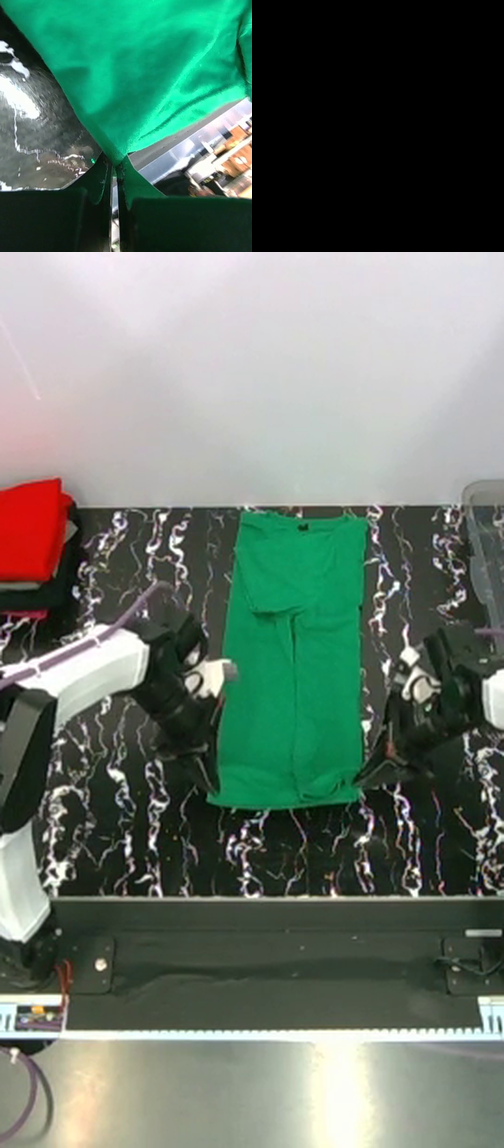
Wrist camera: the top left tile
the green cloth at pixel (152, 53) camera range (inches) = 4.5
camera range gap the point at (60, 181) over the point at (149, 129) (inches) = 3.1
farther target (the point at (251, 134), the point at (83, 177)) = point at (251, 134)
